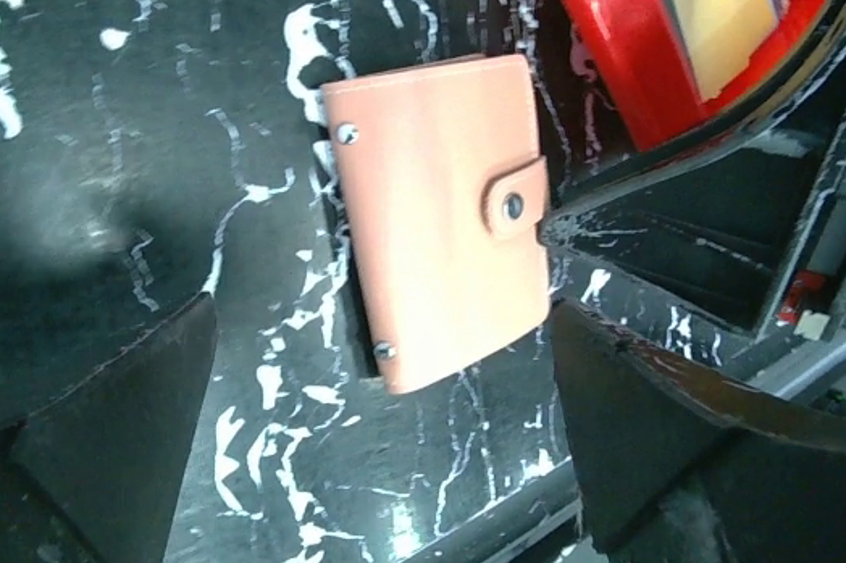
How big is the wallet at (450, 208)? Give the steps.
Physical size ≈ 10.4 cm
Endpoints: (422, 67), (480, 358)
Size in the image = √((480 − 422)² + (358 − 67)²) = 297 px
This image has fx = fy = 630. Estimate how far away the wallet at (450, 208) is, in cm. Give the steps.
Depth = focal length × physical size ÷ size in the image = 630 × 10.4 ÷ 297 = 22.1 cm
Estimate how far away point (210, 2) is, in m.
0.178
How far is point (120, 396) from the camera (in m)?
0.098
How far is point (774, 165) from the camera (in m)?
0.187
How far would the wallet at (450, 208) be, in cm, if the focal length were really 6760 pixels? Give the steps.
Depth = focal length × physical size ÷ size in the image = 6760 × 10.4 ÷ 297 = 236.7 cm
